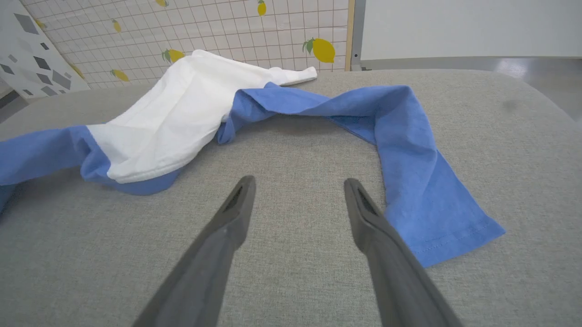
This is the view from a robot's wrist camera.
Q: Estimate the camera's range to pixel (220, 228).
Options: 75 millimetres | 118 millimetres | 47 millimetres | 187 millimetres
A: 75 millimetres
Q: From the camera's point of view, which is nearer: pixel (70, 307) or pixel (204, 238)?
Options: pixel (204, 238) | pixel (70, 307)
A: pixel (204, 238)
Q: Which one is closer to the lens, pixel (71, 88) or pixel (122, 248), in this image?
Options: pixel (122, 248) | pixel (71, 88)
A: pixel (122, 248)
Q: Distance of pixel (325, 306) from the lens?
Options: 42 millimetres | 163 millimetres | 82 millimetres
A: 163 millimetres
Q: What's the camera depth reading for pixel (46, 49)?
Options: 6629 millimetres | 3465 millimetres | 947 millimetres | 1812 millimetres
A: 947 millimetres
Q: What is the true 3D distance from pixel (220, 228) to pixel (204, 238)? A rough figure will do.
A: 6 millimetres.
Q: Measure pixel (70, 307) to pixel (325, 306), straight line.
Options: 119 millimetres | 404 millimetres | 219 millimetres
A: 219 millimetres
